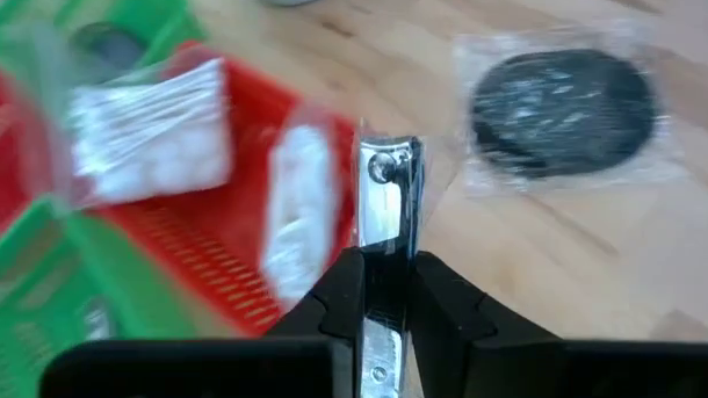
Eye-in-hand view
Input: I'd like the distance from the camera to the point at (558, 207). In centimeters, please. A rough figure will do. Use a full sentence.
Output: In this image, the depth of the point at (558, 207) is roughly 21 centimeters.
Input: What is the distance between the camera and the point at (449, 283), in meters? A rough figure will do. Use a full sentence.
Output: Along the camera's viewing axis, the point at (449, 283) is 0.08 meters out.
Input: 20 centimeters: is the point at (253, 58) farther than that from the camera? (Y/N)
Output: Y.
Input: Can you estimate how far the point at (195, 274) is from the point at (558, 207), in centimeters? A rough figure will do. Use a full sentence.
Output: Measured point to point, the point at (558, 207) and the point at (195, 274) are 20 centimeters apart.
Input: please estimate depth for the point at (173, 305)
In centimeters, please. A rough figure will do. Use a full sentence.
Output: The point at (173, 305) lies at roughly 24 centimeters from the camera.
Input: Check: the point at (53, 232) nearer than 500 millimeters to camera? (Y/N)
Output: Y.
